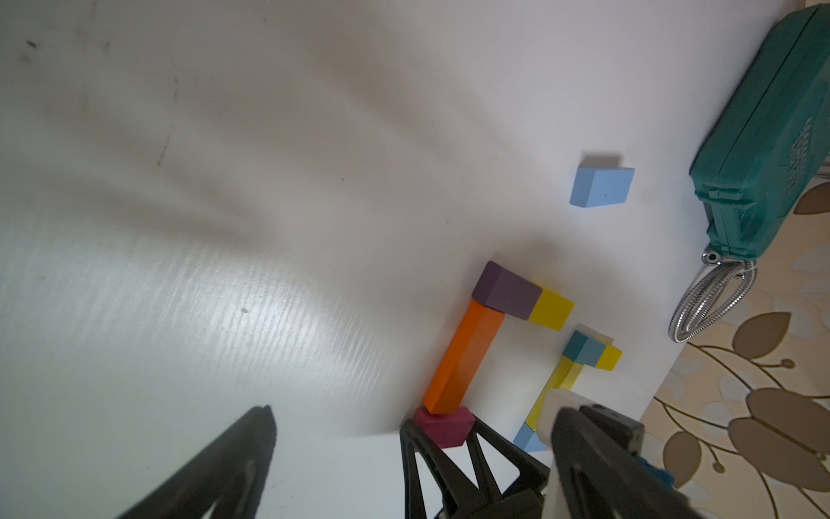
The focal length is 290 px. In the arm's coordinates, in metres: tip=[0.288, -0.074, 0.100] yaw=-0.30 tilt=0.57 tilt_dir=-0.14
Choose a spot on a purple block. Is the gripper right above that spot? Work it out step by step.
Purple block: pixel (505, 293)
Spot straight below the gripper: (332, 302)
Gap right in the image ≈ 0.123 m
Gap up in the image ≈ -0.022 m (as if seen from straight overhead; perspective puts the point's pixel above the landing spot)
Image right, in the arm's axes = (cos(yaw), sin(yaw)) = (cos(-0.30), sin(-0.30)) = (0.955, -0.296)
Image up, in the arm's axes = (-sin(yaw), cos(yaw)) = (0.296, 0.955)
Move = gap right * image right + gap up * image up = 0.123 * (0.955, -0.296) + (-0.022) * (0.296, 0.955) = (0.111, -0.057) m
Goal = tip + move = (0.288, -0.074) + (0.111, -0.057) = (0.399, -0.131) m
Distance to move = sqrt(0.111^2 + (-0.057)^2) = 0.125 m
Lined up (within 0.02 m)? 0.125 >= 0.02, so no
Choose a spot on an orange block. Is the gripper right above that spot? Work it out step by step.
Orange block: pixel (482, 319)
Spot straight below the gripper: (332, 302)
Gap right in the image ≈ 0.104 m
Gap up in the image ≈ -0.038 m
Image right, in the arm's axes = (cos(yaw), sin(yaw)) = (cos(-0.30), sin(-0.30)) = (0.955, -0.296)
Image up, in the arm's axes = (-sin(yaw), cos(yaw)) = (0.296, 0.955)
Move = gap right * image right + gap up * image up = 0.104 * (0.955, -0.296) + (-0.038) * (0.296, 0.955) = (0.088, -0.067) m
Goal = tip + move = (0.288, -0.074) + (0.088, -0.067) = (0.376, -0.141) m
Distance to move = sqrt(0.088^2 + (-0.067)^2) = 0.111 m
Lined up (within 0.02 m)? 0.111 >= 0.02, so no
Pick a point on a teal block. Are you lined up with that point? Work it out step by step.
Teal block: pixel (583, 350)
Spot straight below the gripper: (332, 302)
Gap right in the image ≈ 0.261 m
Gap up in the image ≈ -0.127 m
Image right, in the arm's axes = (cos(yaw), sin(yaw)) = (cos(-0.30), sin(-0.30)) = (0.955, -0.296)
Image up, in the arm's axes = (-sin(yaw), cos(yaw)) = (0.296, 0.955)
Move = gap right * image right + gap up * image up = 0.261 * (0.955, -0.296) + (-0.127) * (0.296, 0.955) = (0.212, -0.199) m
Goal = tip + move = (0.288, -0.074) + (0.212, -0.199) = (0.500, -0.273) m
Distance to move = sqrt(0.212^2 + (-0.199)^2) = 0.291 m
Lined up (within 0.02 m)? 0.291 >= 0.02, so no
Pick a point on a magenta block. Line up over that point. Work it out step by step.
Magenta block: pixel (448, 429)
Spot straight below the gripper: (332, 302)
Gap right in the image ≈ 0.076 m
Gap up in the image ≈ -0.127 m
Image right, in the arm's axes = (cos(yaw), sin(yaw)) = (cos(-0.30), sin(-0.30)) = (0.955, -0.296)
Image up, in the arm's axes = (-sin(yaw), cos(yaw)) = (0.296, 0.955)
Move = gap right * image right + gap up * image up = 0.076 * (0.955, -0.296) + (-0.127) * (0.296, 0.955) = (0.035, -0.144) m
Goal = tip + move = (0.288, -0.074) + (0.035, -0.144) = (0.323, -0.218) m
Distance to move = sqrt(0.035^2 + (-0.144)^2) = 0.148 m
Lined up to begin with (within 0.02 m)? 0.148 >= 0.02, so no
